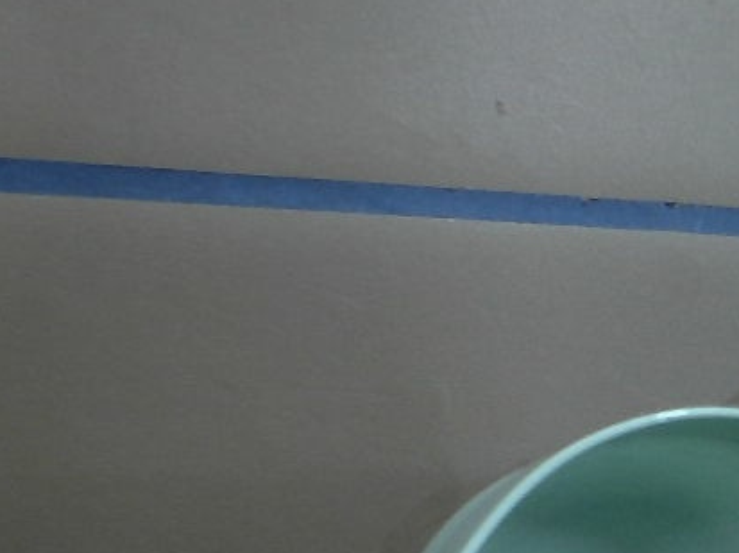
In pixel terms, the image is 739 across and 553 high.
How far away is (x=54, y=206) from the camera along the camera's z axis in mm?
226

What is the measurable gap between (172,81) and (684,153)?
0.168 metres

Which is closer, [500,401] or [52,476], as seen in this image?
[52,476]

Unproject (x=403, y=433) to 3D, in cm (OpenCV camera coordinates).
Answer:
(1.0, 4.6, 24.3)

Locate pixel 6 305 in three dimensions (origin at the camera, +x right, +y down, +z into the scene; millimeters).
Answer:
(-97, 8, 219)

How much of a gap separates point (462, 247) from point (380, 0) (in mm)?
82

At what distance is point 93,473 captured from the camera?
0.218 metres

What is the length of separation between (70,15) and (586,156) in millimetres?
164

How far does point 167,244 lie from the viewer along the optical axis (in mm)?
233

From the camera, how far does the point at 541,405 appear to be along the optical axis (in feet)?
0.840

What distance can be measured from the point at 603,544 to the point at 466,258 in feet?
0.295

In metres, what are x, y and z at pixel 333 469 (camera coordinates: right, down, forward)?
(-0.010, 0.055, 0.236)

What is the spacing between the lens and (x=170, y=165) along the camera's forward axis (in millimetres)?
236

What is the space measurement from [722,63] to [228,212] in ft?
0.585

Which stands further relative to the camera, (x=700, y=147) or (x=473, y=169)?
(x=700, y=147)

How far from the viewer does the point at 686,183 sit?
28.1cm

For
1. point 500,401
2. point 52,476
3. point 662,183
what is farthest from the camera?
point 662,183

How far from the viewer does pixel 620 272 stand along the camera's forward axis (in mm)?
270

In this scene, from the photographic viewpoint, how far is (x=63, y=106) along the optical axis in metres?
0.230

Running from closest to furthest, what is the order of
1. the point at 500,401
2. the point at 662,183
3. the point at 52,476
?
the point at 52,476 → the point at 500,401 → the point at 662,183

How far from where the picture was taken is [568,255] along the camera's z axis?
0.266 metres

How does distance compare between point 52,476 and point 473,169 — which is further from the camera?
point 473,169
